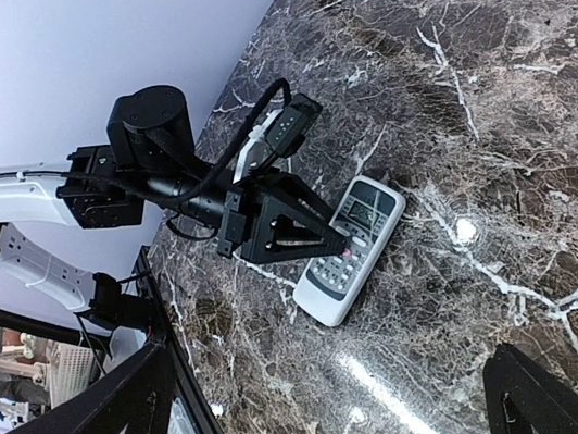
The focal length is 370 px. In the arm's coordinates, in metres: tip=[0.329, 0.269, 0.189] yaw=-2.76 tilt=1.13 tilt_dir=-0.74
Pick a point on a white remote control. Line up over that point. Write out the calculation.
White remote control: pixel (369, 211)
Where the gripper would land: (513, 354)
Error right in the picture ≈ -0.103 m
Error up in the picture ≈ 0.133 m
Picture right, in the arm's axes = (cos(yaw), sin(yaw)) = (cos(-2.76), sin(-2.76)) = (-0.928, -0.372)
Picture up, in the arm's axes = (-sin(yaw), cos(yaw)) = (0.372, -0.928)
Move = error right × picture right + error up × picture up = -0.103 × (-0.928, -0.372) + 0.133 × (0.372, -0.928) = (0.145, -0.085) m
New position = tip + move = (0.329, 0.269) + (0.145, -0.085) = (0.474, 0.184) m
Distance to move = √(0.145² + (-0.085)²) = 0.168 m
Lined up before moving (within 0.02 m)? 0.168 ≥ 0.02, so no
